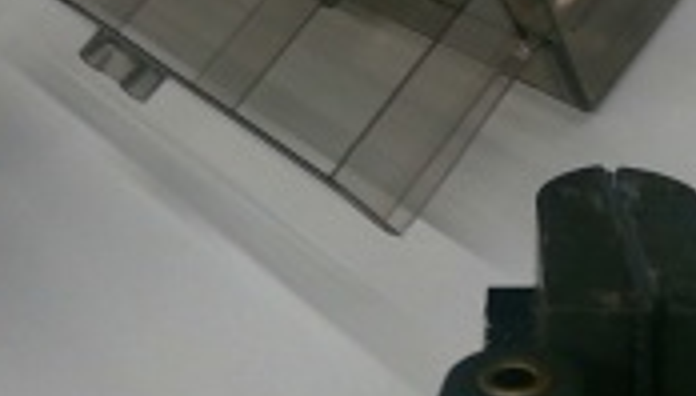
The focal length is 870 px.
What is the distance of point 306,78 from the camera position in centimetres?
31.7

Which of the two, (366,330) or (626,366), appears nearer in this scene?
(626,366)

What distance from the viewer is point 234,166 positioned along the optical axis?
313 mm

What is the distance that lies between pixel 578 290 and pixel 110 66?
236mm

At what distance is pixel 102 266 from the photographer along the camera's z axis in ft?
1.039

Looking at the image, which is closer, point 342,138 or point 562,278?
point 562,278

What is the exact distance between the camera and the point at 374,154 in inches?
8.28

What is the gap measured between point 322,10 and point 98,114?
0.318 feet

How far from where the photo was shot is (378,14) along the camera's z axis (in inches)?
12.39

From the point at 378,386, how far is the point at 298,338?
32mm

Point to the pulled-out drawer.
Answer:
[290, 46]

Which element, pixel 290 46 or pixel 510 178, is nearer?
pixel 510 178

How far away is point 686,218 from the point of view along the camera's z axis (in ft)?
0.299

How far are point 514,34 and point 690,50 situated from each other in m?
0.063

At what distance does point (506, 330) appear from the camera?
0.089 m

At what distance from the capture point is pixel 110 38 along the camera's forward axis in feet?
0.931

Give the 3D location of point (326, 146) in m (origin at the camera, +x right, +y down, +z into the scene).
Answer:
(-0.006, -0.017, 0.296)

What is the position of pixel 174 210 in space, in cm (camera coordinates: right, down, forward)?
(-5.7, 0.4, 31.5)
